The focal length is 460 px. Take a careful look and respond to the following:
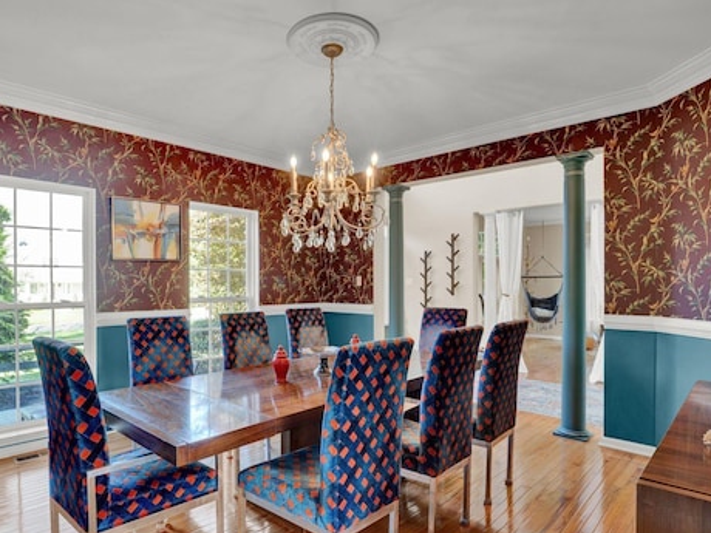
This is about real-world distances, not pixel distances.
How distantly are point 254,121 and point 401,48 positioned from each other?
1585 millimetres

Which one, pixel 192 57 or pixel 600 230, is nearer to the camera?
pixel 192 57

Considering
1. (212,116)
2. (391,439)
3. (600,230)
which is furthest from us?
(600,230)

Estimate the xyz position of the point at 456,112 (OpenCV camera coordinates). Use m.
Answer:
(0.79, -1.23, 3.89)

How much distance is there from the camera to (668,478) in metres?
1.34

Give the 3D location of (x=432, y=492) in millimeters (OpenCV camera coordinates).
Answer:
(348, 1054, 2155)

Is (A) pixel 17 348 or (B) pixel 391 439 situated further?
(A) pixel 17 348

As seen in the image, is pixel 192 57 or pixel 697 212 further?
pixel 697 212

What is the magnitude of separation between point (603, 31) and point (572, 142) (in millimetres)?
1325

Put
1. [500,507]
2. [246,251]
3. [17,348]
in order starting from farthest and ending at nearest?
[246,251] > [17,348] > [500,507]

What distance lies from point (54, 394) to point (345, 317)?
4007mm

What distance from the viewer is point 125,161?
12.5 feet

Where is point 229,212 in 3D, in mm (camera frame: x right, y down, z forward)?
(-1314, -555, 4700)

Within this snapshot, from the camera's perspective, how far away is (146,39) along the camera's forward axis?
2566 millimetres

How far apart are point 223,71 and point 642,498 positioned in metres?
3.03

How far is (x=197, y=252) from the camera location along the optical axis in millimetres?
4432

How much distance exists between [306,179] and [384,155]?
1.09 meters

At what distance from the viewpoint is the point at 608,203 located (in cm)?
391

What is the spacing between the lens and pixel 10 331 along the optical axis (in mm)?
3189

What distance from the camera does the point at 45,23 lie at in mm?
2352

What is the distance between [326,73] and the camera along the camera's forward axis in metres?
3.09

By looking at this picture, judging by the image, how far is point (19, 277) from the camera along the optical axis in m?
3.26

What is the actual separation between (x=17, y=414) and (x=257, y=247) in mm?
2627
